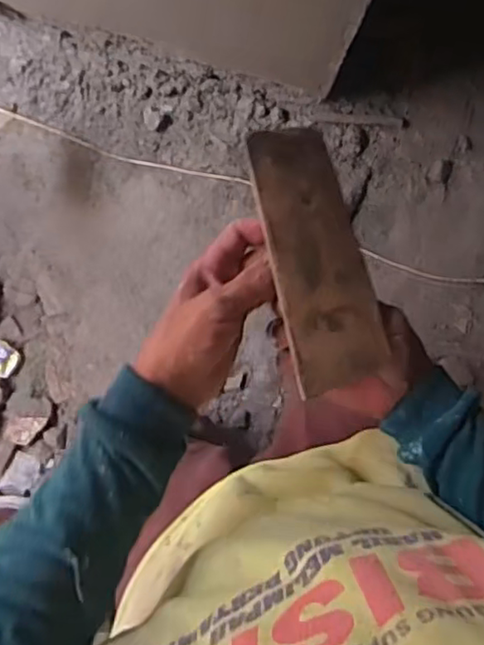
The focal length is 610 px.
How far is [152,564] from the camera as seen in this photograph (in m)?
0.602

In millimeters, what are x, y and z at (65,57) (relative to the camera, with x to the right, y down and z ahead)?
(-399, -609, 1409)

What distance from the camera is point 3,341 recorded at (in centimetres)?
147.2

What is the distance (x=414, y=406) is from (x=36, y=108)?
128.4 cm

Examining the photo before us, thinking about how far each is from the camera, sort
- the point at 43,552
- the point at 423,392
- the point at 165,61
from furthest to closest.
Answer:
the point at 165,61 → the point at 423,392 → the point at 43,552

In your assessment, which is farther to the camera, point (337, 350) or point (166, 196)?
point (166, 196)

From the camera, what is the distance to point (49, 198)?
1.484 m

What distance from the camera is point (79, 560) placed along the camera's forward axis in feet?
1.315

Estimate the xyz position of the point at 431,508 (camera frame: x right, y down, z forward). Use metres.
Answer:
(0.137, 0.132, 0.440)

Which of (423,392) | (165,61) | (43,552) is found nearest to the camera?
(43,552)

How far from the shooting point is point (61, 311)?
148.4 cm

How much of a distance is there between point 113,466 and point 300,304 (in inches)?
6.20

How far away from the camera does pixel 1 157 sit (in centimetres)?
147.3

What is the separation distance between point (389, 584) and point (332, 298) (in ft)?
0.610

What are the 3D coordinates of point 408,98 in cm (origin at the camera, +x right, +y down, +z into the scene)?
(40.4, -54.5, 140.8)

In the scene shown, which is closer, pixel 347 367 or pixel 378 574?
pixel 378 574

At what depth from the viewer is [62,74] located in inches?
55.98

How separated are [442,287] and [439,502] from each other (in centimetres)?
105.5

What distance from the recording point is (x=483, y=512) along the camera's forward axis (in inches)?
16.94

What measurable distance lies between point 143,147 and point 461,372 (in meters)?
0.919

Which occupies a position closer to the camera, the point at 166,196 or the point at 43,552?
the point at 43,552

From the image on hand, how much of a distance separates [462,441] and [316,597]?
181 millimetres

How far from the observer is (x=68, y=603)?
39.7 centimetres
